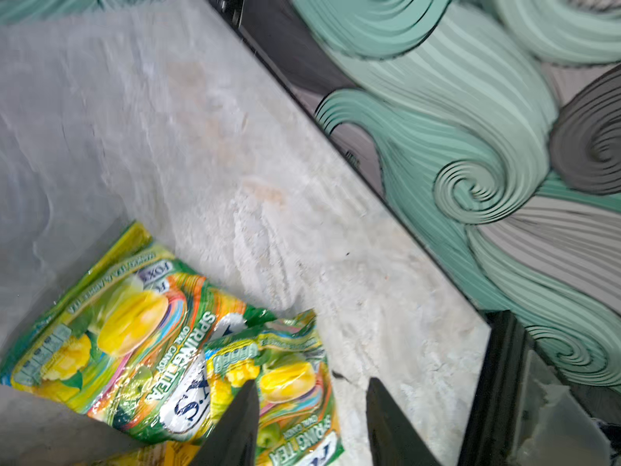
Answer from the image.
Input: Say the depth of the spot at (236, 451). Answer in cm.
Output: It's 6.4 cm away.
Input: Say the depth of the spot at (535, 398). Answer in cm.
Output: It's 42.0 cm away.
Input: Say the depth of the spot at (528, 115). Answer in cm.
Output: It's 32.7 cm away.
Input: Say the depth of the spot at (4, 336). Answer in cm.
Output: It's 20.2 cm away.
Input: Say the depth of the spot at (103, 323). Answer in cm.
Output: It's 19.9 cm away.
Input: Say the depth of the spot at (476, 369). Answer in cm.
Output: It's 40.0 cm away.
